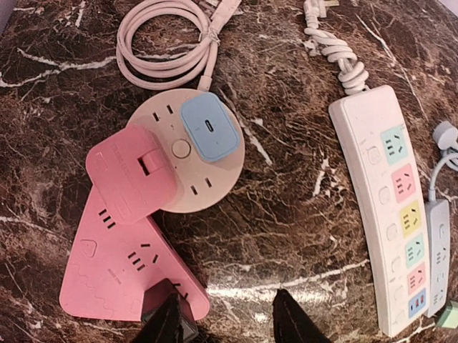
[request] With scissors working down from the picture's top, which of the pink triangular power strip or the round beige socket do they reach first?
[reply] the round beige socket
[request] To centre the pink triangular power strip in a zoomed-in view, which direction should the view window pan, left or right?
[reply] left
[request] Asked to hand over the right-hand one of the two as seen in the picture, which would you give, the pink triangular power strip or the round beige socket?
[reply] the round beige socket
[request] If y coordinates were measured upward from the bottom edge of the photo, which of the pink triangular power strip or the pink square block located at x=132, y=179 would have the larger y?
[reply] the pink square block
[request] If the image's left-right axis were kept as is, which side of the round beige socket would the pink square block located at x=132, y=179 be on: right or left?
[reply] left
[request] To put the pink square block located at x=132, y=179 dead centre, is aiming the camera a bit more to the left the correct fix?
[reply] yes
